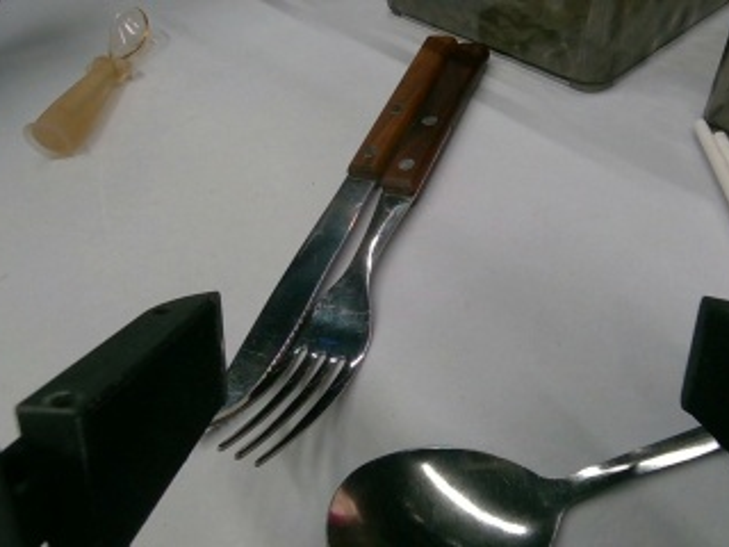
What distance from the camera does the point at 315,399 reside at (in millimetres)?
139

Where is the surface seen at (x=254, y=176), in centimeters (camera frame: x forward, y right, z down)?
(21.4, -4.6, -4.1)

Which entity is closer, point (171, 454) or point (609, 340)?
point (171, 454)

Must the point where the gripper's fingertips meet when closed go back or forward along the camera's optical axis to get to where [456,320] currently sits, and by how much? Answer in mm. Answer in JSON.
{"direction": "forward", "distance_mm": 34}

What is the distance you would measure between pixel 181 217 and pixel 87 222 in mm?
46

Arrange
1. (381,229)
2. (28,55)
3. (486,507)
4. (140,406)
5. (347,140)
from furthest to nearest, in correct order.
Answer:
(28,55) → (347,140) → (381,229) → (486,507) → (140,406)

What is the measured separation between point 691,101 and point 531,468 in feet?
0.516

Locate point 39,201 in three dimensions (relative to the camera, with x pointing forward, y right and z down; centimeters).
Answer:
(24.1, -15.0, -3.3)

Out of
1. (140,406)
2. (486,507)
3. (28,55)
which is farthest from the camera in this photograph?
(28,55)

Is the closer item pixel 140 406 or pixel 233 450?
pixel 140 406

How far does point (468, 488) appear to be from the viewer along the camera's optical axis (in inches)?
4.16

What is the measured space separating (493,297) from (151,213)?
148mm

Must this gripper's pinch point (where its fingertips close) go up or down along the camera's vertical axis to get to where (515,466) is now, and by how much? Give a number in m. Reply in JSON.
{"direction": "down", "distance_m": 0.038}

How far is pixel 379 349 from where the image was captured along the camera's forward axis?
0.146 m

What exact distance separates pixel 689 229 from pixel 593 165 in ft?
0.134

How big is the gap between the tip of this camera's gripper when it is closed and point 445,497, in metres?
0.042

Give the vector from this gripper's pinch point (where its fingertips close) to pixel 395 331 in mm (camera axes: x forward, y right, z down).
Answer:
(37, -8, 11)

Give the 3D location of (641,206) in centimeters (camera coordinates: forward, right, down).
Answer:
(15.5, 9.1, -2.2)

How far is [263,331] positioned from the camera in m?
0.155

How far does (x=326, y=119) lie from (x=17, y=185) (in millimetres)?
158

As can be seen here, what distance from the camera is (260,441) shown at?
13.5cm

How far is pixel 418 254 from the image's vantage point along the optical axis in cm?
16.6

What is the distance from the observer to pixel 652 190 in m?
0.159

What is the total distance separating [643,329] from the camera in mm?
129

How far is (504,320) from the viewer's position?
0.141 metres

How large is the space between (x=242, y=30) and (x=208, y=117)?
0.310 ft

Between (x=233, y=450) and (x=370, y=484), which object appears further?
(x=233, y=450)
